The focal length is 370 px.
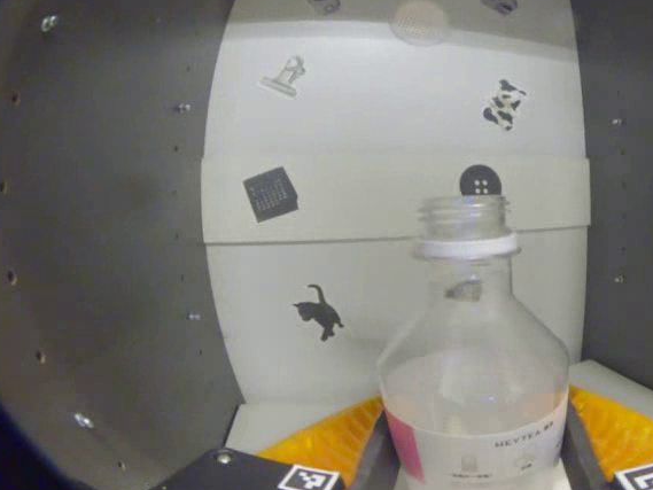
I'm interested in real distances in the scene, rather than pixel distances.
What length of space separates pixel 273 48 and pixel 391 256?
0.790 feet

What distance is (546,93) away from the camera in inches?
11.46

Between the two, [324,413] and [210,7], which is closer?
[210,7]

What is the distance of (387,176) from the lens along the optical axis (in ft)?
1.00

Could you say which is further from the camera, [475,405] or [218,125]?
[218,125]

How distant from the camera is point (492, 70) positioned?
291 mm

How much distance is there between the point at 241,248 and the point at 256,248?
0.045ft

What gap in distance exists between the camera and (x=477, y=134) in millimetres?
300

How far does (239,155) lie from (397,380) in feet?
0.85

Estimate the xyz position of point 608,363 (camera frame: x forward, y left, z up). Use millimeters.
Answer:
(280, -273, -156)

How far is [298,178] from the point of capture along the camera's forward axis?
1.014ft

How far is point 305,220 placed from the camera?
0.31 metres

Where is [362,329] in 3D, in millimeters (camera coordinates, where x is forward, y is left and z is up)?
(327, -28, -87)

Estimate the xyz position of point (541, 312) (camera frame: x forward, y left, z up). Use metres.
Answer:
(0.325, -0.213, -0.086)

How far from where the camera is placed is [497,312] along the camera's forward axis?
0.313 feet

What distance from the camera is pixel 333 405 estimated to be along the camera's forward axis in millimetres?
325

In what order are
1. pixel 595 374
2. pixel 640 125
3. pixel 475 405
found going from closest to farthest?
pixel 475 405 → pixel 640 125 → pixel 595 374

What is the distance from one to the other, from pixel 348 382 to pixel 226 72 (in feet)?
1.11

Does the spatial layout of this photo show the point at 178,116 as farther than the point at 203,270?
No

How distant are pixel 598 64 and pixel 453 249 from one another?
1.131 feet

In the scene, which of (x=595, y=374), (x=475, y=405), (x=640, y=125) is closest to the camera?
(x=475, y=405)

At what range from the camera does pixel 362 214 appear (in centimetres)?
31.1

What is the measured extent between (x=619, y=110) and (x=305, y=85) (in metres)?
0.30
